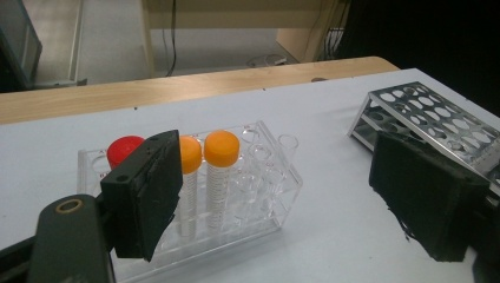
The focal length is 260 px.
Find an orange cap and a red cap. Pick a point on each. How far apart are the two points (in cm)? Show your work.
Orange cap: pixel (221, 152), depth ≈ 14.6 cm
Red cap: pixel (124, 145), depth ≈ 11.5 cm
Difference across the image ≈ 4.0 cm
Depth difference = 14.6 - 11.5 = 3.1 cm
Total distance = √(difference across the image² + depth difference²) = √(4.0² + 3.1²) = 5.1 cm
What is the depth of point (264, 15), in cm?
151.3
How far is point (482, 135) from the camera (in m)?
0.282
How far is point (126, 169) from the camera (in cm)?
6.7
